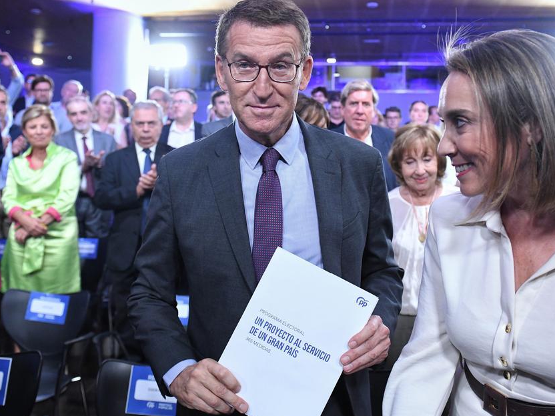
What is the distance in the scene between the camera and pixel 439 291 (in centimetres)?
134

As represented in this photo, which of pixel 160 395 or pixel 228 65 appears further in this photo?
pixel 160 395

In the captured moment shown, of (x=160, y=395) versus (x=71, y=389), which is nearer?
(x=160, y=395)

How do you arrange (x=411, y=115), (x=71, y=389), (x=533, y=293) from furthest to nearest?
(x=411, y=115), (x=71, y=389), (x=533, y=293)

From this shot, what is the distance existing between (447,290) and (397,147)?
6.96 ft

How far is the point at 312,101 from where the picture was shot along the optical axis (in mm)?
3631

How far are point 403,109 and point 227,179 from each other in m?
12.1

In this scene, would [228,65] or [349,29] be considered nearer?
[228,65]

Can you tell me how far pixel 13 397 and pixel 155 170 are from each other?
6.60 ft

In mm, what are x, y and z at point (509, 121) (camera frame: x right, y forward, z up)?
(441, 1103, 165)

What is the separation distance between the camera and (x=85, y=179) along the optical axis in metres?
5.51

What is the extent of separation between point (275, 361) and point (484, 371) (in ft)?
1.47

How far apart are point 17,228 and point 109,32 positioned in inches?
297

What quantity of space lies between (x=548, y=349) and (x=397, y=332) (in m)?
1.79

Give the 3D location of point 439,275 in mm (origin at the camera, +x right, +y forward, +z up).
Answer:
(369, 1332, -152)

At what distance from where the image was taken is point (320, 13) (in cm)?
1100

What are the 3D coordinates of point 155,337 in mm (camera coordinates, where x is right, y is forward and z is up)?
(-287, 1429, -304)

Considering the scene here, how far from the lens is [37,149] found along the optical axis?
4572 mm

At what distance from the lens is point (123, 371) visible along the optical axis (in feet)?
7.04

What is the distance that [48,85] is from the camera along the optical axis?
699 cm

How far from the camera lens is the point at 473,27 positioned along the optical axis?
1492 mm

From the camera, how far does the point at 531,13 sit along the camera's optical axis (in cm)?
1060

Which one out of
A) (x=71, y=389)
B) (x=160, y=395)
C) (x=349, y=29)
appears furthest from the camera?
(x=349, y=29)
